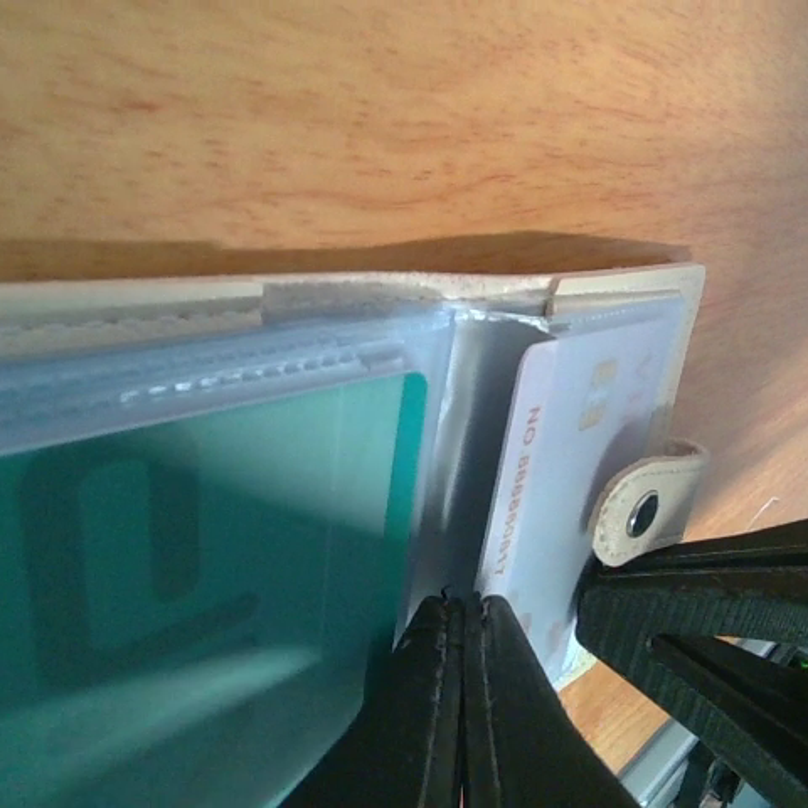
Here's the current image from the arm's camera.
The gripper's vertical error to the teal credit card, expressed in its own frame, is 3 centimetres up.
Relative to the end effector, the teal credit card falls on the left.
